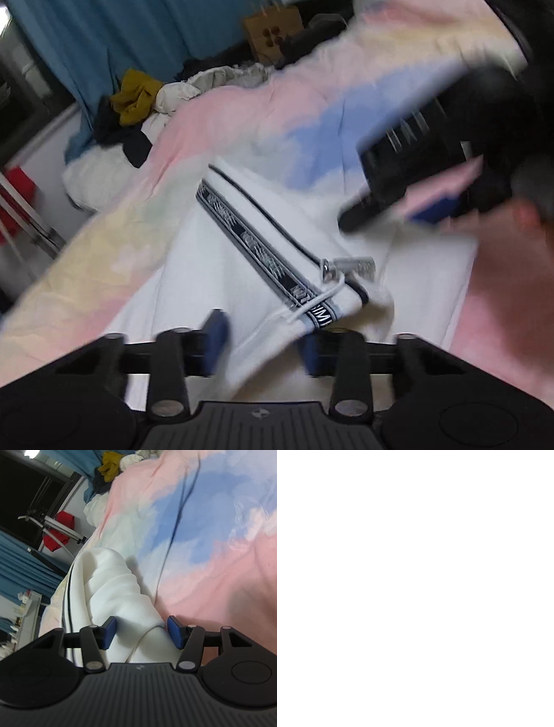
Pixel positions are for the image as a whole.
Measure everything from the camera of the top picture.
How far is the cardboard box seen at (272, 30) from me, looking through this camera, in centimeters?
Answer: around 148.0 cm
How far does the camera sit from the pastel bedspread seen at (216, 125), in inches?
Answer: around 19.7 in
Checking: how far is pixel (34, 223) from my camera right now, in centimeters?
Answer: around 104.0 cm
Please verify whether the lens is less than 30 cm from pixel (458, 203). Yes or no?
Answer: yes
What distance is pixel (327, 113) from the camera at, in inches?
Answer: around 16.3 in
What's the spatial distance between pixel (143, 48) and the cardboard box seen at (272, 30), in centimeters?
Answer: around 69.1 cm
